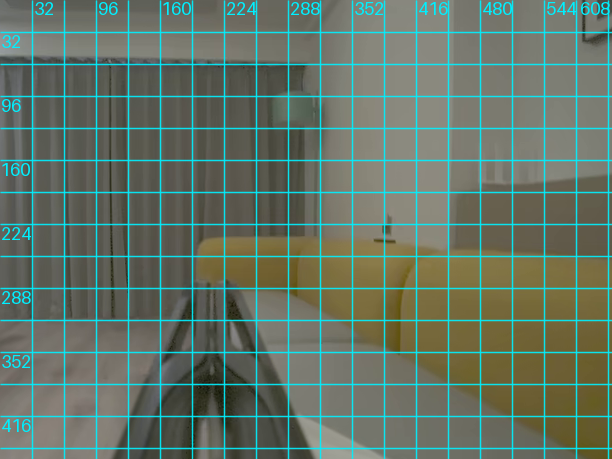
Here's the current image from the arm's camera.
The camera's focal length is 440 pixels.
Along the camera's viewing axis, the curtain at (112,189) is 3.24 m out.
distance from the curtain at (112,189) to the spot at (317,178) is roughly 1.59 m
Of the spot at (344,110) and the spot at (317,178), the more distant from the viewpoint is the spot at (317,178).
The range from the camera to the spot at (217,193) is 3.50 m.
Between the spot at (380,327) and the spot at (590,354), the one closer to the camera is the spot at (590,354).
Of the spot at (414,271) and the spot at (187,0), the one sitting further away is the spot at (187,0).
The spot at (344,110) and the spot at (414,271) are 1.67 m apart.
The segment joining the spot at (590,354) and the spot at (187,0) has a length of 3.21 m.
